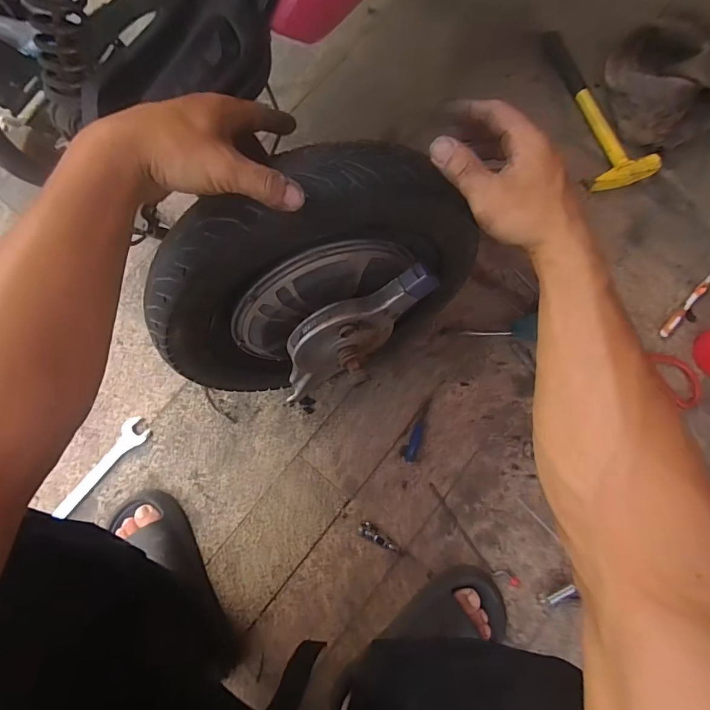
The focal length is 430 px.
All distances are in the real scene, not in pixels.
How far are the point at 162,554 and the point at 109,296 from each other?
0.41m

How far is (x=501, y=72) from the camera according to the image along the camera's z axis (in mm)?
766

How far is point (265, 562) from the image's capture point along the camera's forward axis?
0.60 meters

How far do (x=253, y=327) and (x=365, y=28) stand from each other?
68.4 centimetres

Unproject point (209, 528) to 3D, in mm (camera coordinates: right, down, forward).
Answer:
(-205, 245, 610)

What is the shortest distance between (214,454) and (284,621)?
0.25 meters

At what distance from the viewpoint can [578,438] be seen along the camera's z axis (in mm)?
264

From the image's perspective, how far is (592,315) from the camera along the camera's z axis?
27.2 cm

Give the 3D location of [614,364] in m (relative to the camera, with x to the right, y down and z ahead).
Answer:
(0.157, 0.006, 0.262)

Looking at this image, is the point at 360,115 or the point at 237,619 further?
the point at 360,115

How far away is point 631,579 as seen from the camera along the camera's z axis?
234 mm

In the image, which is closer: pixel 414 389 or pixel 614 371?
pixel 614 371

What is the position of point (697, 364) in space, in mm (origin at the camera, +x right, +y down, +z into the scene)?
(501, 15, 632)

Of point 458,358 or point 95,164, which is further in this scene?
point 458,358

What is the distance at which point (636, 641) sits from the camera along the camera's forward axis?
215mm

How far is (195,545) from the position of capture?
592 millimetres

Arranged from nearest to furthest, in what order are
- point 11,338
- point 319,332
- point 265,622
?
1. point 11,338
2. point 319,332
3. point 265,622

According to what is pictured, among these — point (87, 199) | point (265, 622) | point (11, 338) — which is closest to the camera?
point (11, 338)

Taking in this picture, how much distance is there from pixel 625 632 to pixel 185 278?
36.7 centimetres

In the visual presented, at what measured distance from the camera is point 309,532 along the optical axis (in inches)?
23.94

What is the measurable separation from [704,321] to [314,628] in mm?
722

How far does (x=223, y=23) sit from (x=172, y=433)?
51.1 cm

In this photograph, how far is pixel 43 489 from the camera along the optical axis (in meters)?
0.62
